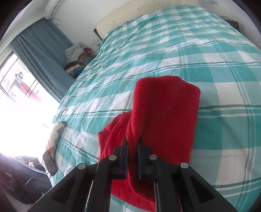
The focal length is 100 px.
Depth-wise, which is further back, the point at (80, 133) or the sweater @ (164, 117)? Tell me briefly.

The point at (80, 133) is further.

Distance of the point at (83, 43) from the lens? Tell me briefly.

1609 millimetres or so.

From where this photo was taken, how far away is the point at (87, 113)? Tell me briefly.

It's 448 millimetres away.

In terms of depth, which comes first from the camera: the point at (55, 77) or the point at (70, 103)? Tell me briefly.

The point at (70, 103) is nearer the lens.

